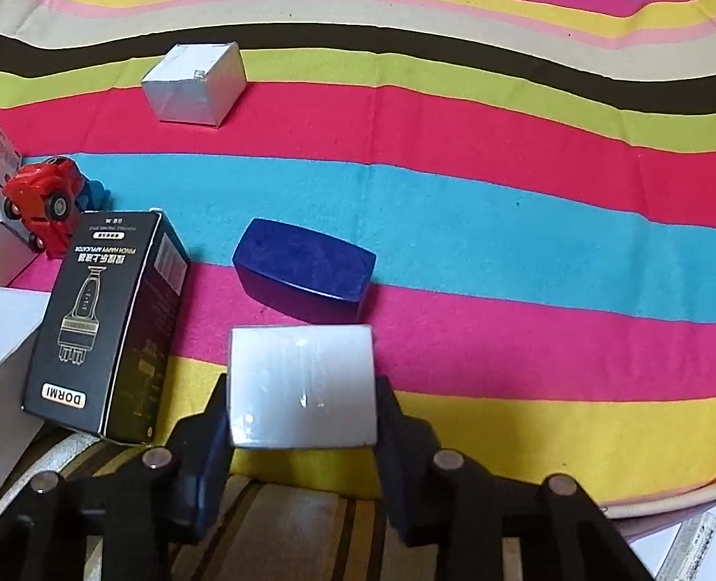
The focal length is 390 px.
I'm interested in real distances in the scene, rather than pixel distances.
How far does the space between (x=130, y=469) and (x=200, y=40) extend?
0.993 ft

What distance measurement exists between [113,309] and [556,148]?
23.9cm

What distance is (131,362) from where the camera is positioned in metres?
0.113

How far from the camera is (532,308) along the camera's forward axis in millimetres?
160

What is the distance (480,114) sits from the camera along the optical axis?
0.211 meters

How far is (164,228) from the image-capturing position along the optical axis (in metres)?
0.131

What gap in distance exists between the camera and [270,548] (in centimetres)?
9.2

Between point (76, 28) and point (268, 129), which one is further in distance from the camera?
point (76, 28)

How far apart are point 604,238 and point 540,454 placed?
116 mm

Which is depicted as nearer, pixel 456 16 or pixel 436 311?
pixel 436 311

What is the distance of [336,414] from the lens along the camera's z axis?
9.8 cm

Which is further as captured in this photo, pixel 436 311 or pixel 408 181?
pixel 408 181

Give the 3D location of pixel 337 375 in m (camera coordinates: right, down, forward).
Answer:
(-0.005, 0.022, 0.101)

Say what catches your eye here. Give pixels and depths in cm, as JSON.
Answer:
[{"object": "plain white square box", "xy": [302, 385], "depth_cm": 9.9}]

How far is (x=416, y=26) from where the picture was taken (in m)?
0.256

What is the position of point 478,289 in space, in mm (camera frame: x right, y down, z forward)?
(52, 0, 162)

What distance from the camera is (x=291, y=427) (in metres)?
0.095

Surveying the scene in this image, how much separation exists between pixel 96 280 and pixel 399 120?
0.172m
